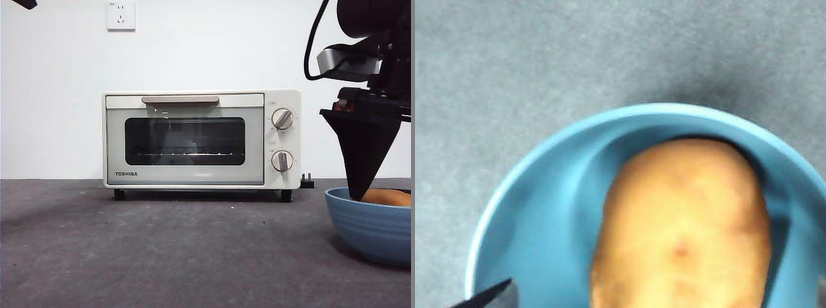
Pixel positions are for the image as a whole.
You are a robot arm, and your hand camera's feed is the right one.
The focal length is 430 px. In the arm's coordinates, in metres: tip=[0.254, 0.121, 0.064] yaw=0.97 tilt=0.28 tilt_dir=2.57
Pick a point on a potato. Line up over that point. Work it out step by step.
Potato: at (679, 266)
Going straight down, the gripper lands at: (674, 290)
Offset right in the image ≈ 0.001 m
Offset up in the image ≈ 0.009 m
Image right, in the arm's axes = (cos(yaw), sin(yaw)) = (cos(0.97), sin(0.97)) = (0.565, 0.825)
Image up, in the arm's axes = (-sin(yaw), cos(yaw)) = (-0.825, 0.565)
Move = offset right · image right + offset up · image up = 0.001 · (0.565, 0.825) + 0.009 · (-0.825, 0.565) = (-0.007, 0.006) m
Target = tip + move = (0.254, 0.121) + (-0.007, 0.006) = (0.247, 0.127) m
Distance to move = √((-0.007)² + 0.006²) = 0.009 m
Lined up before moving (within 0.02 m)? 0.009 < 0.02, so yes
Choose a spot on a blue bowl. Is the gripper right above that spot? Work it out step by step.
Blue bowl: at (541, 217)
Going straight down, the gripper lands at: (674, 290)
Offset right in the image ≈ -0.047 m
Offset up in the image ≈ 0.020 m
Image right, in the arm's axes = (cos(yaw), sin(yaw)) = (cos(0.97), sin(0.97)) = (0.565, 0.825)
Image up, in the arm's axes = (-sin(yaw), cos(yaw)) = (-0.825, 0.565)
Move = offset right · image right + offset up · image up = -0.047 · (0.565, 0.825) + 0.020 · (-0.825, 0.565) = (-0.043, -0.027) m
Target = tip + move = (0.254, 0.121) + (-0.043, -0.027) = (0.211, 0.094) m
Distance to move = √((-0.043)² + (-0.027)²) = 0.051 m
Lined up (within 0.02 m)? 0.051 ≥ 0.02, so no
